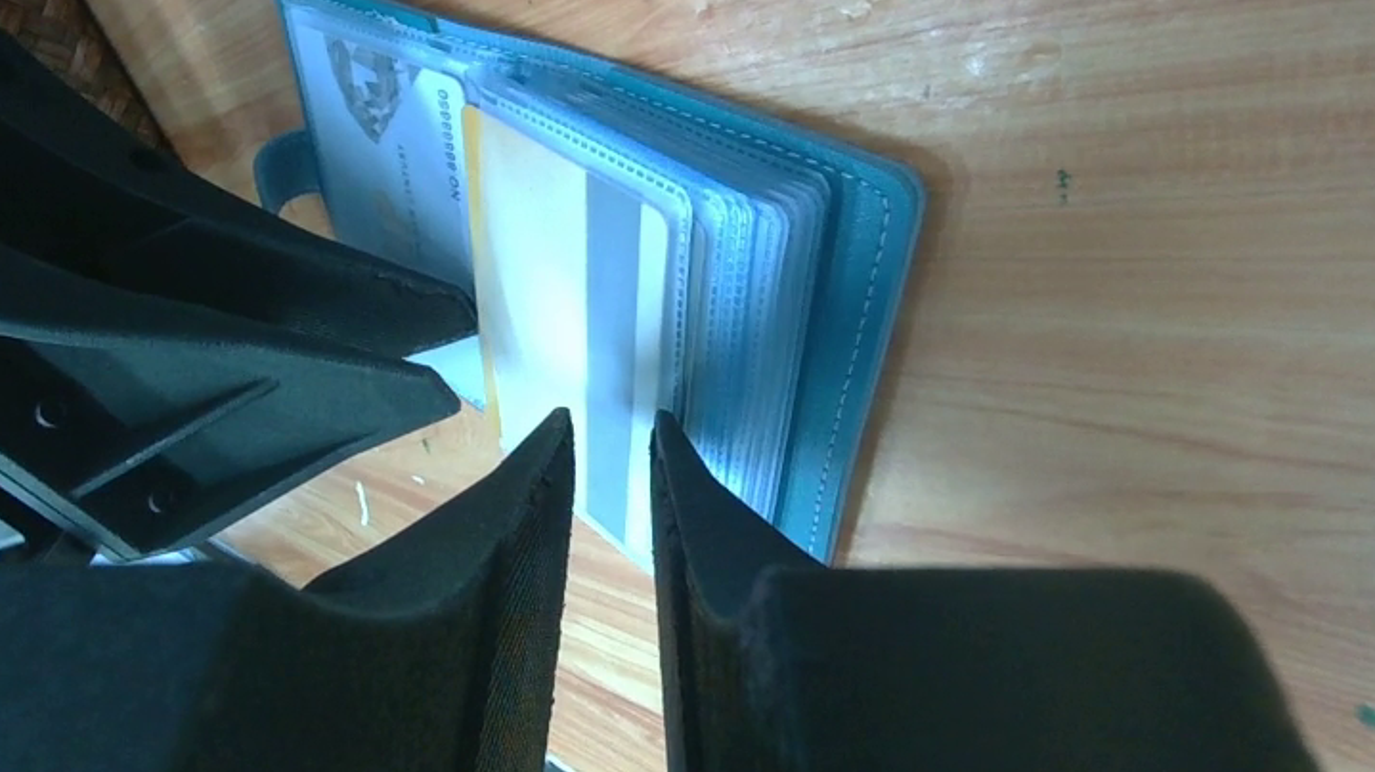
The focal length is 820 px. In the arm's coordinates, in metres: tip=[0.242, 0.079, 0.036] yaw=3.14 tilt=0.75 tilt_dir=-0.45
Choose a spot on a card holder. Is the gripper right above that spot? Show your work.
Card holder: pixel (739, 172)
Where the gripper would land: (636, 410)
Gap right in the image ~ 0.017 m
Gap up in the image ~ 0.050 m
Image right, in the arm's axes = (cos(yaw), sin(yaw)) = (cos(3.14), sin(3.14)) = (-1.000, 0.002)
Image up, in the arm's axes = (-sin(yaw), cos(yaw)) = (-0.002, -1.000)
Move = gap right * image right + gap up * image up = 0.017 * (-1.000, 0.002) + 0.050 * (-0.002, -1.000) = (-0.017, -0.050) m
Target = tip + move = (0.242, 0.079) + (-0.017, -0.050) = (0.225, 0.029) m
Distance to move = sqrt((-0.017)**2 + (-0.050)**2) = 0.053 m
Lined up (within 0.02 m)? 0.053 >= 0.02, so no
